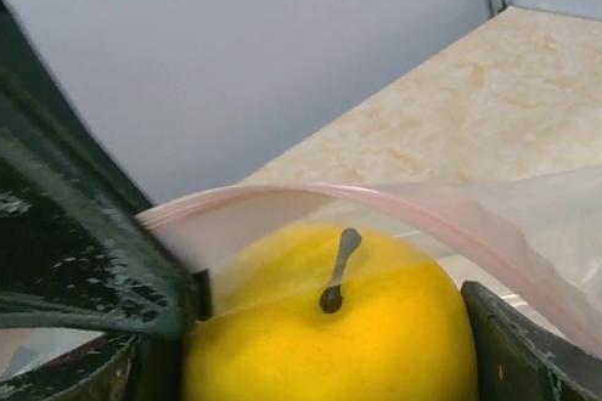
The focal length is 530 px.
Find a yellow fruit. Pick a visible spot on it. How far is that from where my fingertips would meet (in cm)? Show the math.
Where the fingertips would meet: pixel (337, 293), depth ~ 14.9 cm
Yellow fruit: pixel (331, 394), depth ~ 9.8 cm
Ahead = object depth - fingertip depth = 9.8 - 14.9 = -5.1 cm
Right of the fingertips ~ 0.0 cm
Down from the fingertips ~ 1.2 cm
Straight-line distance = sqrt(ahead**2 + right**2 + down**2) = sqrt((-5.1)**2 + 0.0**2 + 1.2**2) = 5.2 cm
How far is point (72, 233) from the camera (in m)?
0.09
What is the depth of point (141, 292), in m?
0.10
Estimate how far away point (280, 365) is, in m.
0.10
